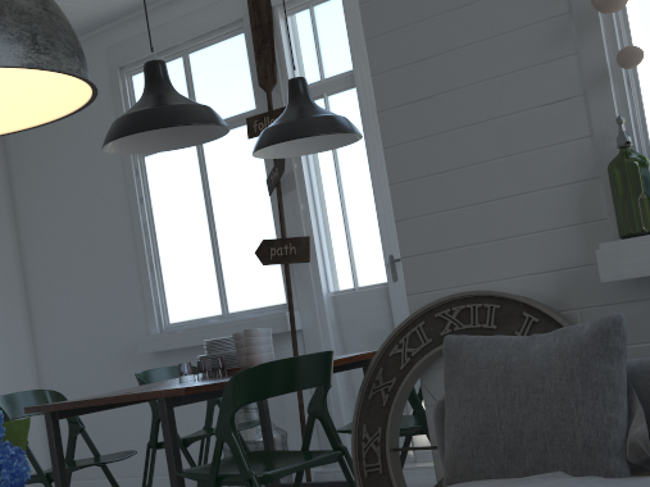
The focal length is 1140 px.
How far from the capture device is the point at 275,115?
7.72 metres

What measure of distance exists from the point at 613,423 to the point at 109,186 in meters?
6.13

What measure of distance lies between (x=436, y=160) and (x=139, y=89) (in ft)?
15.6

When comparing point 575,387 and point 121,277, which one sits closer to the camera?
point 575,387

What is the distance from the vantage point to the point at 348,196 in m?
7.63

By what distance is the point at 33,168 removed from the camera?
9.42 metres

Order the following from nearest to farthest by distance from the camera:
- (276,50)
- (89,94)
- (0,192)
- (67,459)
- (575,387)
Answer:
(89,94) < (575,387) < (67,459) < (276,50) < (0,192)

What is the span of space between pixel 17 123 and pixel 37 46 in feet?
1.53

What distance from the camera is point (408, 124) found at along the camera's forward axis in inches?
178

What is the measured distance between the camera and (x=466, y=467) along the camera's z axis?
3620 mm

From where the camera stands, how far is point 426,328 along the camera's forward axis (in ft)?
14.5

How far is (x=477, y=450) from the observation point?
11.8 feet

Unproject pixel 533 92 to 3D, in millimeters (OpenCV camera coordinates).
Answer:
(749, -542, 4205)

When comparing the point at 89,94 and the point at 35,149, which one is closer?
the point at 89,94

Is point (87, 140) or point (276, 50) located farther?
point (87, 140)

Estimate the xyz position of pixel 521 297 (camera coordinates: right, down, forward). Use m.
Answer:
(0.70, 0.20, 4.16)

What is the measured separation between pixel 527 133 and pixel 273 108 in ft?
12.6

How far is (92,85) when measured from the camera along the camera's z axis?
2.04 meters

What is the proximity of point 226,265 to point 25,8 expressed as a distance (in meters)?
6.42

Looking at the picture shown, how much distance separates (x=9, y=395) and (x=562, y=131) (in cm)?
334

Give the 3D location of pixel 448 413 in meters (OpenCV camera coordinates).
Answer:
(0.40, 0.56, 3.75)

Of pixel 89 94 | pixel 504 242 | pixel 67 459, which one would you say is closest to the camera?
pixel 89 94

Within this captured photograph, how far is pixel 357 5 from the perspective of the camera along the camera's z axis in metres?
7.44
